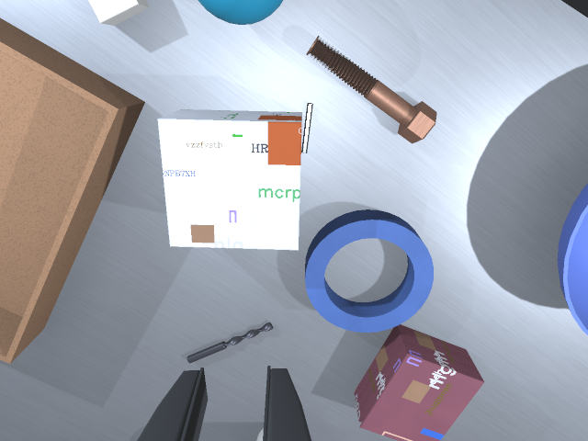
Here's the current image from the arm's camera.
> Along the approach vector, what's the offset from the TCP to the bolt (cm)?
20 centimetres
> Tell the distance of the fingers tips to the drill bit at 230,343. Measure in cm.
27 centimetres
> In this image, how far are the gripper's fingertips from the box at 415,387 (cm)?
27 centimetres
